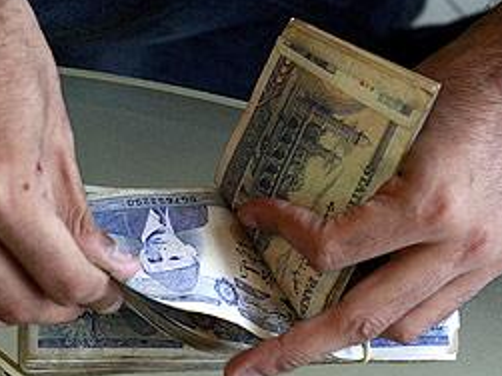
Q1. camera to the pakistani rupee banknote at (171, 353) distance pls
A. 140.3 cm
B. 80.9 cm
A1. B.

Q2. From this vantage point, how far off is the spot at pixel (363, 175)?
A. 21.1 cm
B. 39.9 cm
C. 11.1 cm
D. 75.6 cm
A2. D.

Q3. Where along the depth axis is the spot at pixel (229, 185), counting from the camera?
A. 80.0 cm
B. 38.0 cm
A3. A.

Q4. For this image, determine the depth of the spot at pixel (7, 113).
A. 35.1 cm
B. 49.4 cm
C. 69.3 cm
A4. C.

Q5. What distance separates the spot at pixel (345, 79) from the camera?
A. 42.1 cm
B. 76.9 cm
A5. B.

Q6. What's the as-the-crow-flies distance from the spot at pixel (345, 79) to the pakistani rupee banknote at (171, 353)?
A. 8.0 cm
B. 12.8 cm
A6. B.

